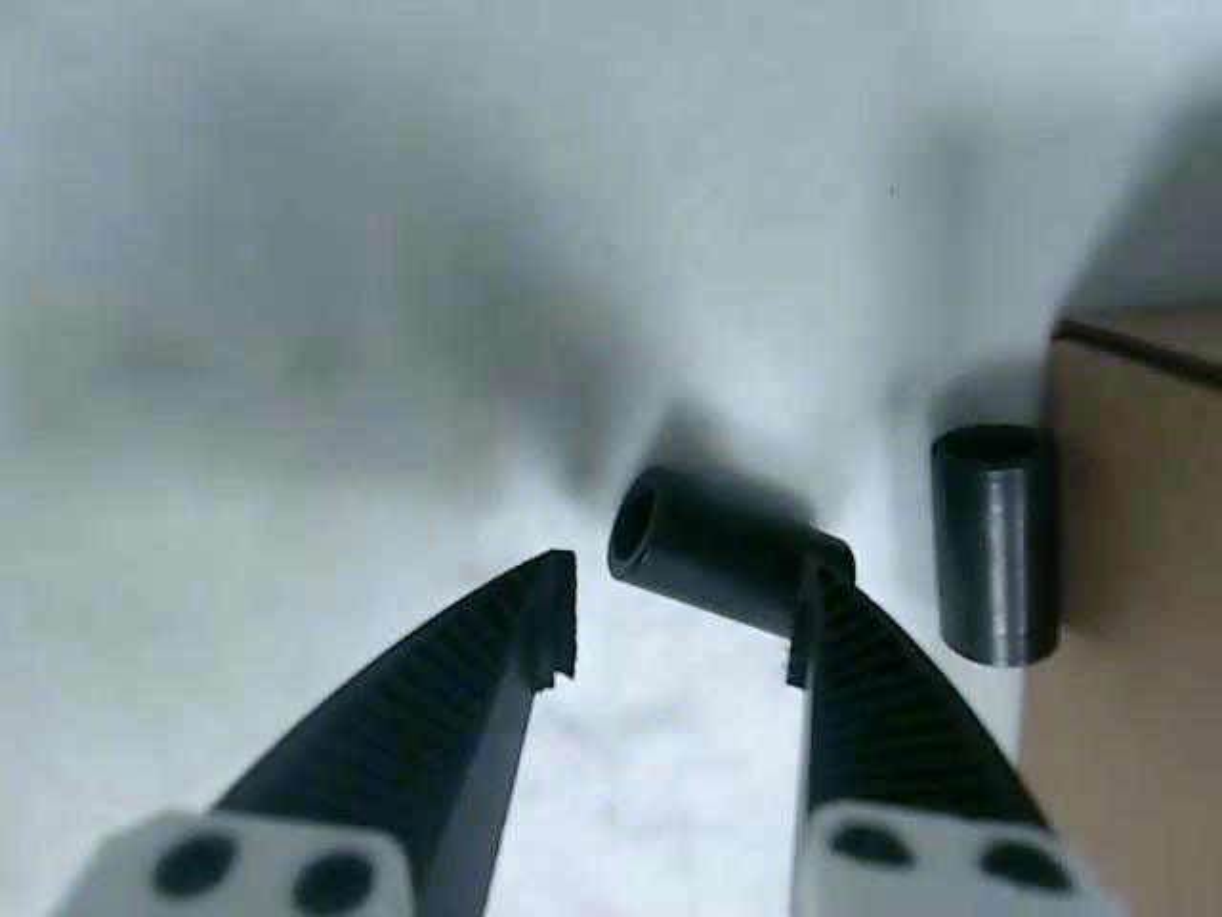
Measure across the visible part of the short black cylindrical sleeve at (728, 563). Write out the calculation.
Physical size ≈ 1.9 cm
Edge pixels: (712, 610), (749, 506)
Size in pixels = √((749 − 712)² + (610 − 506)²) = 110 px
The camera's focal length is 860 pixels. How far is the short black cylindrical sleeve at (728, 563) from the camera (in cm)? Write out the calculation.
Depth = focal length × physical size ÷ size in pixels = 860 × 1.9 ÷ 110 = 14.9 cm
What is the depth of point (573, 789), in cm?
16.9
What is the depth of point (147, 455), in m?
0.135
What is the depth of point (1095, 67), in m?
0.128
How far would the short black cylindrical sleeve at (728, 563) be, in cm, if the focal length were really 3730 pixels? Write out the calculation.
Depth = focal length × physical size ÷ size in pixels = 3730 × 1.9 ÷ 110 = 64.4 cm
